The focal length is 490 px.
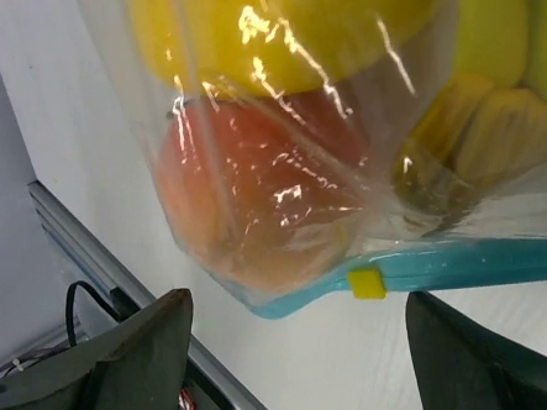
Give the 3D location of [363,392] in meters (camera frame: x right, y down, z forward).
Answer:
(0.051, 0.106, 0.265)

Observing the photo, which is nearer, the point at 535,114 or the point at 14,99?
the point at 535,114

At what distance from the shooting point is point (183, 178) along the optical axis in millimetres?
159

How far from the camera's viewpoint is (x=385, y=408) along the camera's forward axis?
25.6cm

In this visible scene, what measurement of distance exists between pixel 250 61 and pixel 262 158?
27mm

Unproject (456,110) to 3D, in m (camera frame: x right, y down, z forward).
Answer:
(0.049, -0.025, 0.129)

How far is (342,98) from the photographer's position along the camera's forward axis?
0.13 metres

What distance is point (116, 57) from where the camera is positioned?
30.9cm

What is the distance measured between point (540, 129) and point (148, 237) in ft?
1.09

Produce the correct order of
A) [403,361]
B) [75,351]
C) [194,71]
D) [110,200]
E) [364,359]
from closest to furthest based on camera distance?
[75,351], [194,71], [403,361], [364,359], [110,200]

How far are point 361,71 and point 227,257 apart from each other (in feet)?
0.24

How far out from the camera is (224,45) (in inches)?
5.38

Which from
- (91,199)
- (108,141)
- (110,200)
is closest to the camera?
(108,141)

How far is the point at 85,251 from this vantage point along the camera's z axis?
568 millimetres

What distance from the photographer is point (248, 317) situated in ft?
1.10

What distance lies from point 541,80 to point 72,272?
678 millimetres

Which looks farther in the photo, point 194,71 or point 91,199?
point 91,199

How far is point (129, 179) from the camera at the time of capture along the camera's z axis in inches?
15.07

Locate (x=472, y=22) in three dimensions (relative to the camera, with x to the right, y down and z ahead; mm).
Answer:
(51, -47, 123)

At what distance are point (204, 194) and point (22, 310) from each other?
2.350 feet

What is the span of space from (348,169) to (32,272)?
2.337ft

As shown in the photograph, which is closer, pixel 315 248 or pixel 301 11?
pixel 301 11

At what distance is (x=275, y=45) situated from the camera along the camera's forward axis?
5.09 inches
